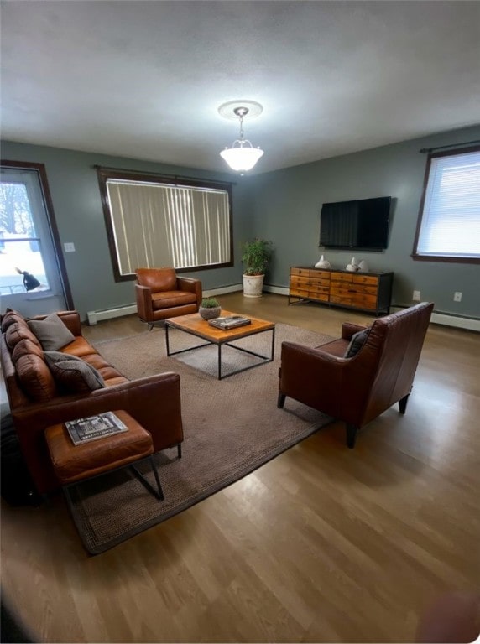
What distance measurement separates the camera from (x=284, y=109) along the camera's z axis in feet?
9.37

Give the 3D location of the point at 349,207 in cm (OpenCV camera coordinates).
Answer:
(181, -189, 486)

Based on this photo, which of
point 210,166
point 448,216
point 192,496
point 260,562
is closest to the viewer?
point 260,562

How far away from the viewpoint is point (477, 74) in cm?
228

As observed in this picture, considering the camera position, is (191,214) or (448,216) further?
(191,214)

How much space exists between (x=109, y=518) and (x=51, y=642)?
0.46 metres

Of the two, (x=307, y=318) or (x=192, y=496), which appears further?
(x=307, y=318)

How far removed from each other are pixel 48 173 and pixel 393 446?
5.06 meters

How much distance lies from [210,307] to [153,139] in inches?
93.5

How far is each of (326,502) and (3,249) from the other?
4.68 meters

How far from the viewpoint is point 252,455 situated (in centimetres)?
186

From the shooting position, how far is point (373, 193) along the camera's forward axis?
4.62 metres

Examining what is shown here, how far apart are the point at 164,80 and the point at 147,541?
303 cm

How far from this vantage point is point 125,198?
4.75 meters

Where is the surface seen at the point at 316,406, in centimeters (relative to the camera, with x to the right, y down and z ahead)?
(53, 58, 203)

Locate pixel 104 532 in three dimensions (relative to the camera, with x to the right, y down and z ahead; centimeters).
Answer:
(-64, 99, 138)

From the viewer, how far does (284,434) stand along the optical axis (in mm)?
2045

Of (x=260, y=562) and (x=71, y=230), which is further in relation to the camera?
(x=71, y=230)

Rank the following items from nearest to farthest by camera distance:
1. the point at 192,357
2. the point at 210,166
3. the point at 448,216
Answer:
the point at 192,357, the point at 448,216, the point at 210,166

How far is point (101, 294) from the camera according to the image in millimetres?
4773

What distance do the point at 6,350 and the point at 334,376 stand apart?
6.51ft

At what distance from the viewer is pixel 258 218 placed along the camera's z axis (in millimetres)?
6492

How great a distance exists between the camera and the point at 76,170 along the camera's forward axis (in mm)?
4234
